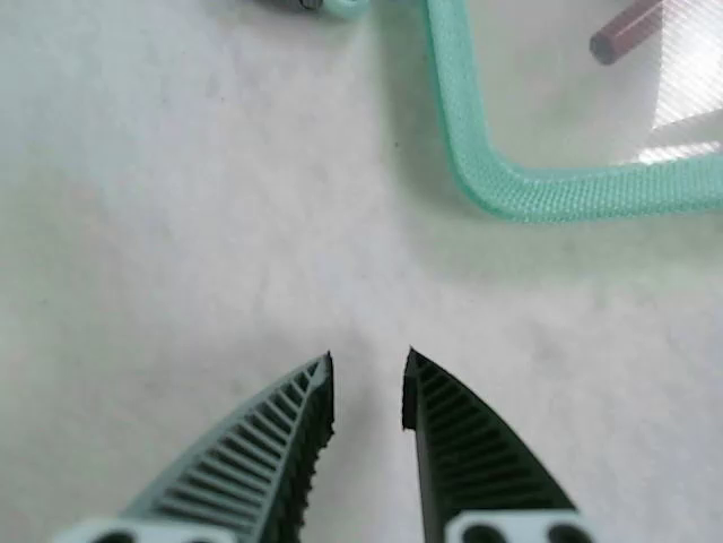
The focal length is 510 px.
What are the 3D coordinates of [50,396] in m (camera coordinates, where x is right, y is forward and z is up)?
(-0.111, 0.183, -0.042)

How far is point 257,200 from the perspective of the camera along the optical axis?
18.4 centimetres

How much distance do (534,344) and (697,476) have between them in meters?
0.066

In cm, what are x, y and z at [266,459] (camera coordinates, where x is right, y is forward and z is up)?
(-1.7, 9.4, -3.3)

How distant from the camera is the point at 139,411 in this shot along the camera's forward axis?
0.586ft

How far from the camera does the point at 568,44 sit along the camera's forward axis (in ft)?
0.595

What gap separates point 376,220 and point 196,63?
91mm

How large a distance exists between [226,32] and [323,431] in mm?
152

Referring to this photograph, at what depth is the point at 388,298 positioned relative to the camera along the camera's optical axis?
6.99 inches

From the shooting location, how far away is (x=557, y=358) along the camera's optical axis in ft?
0.566

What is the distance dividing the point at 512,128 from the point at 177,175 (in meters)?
0.121

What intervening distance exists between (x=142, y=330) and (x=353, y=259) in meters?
0.079

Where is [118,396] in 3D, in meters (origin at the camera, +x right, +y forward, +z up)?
(-0.085, 0.180, -0.041)

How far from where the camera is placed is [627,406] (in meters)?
0.170

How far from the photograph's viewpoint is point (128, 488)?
0.578ft

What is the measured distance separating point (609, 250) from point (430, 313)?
0.212 ft

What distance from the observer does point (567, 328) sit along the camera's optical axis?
17.3 cm

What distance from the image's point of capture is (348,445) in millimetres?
174
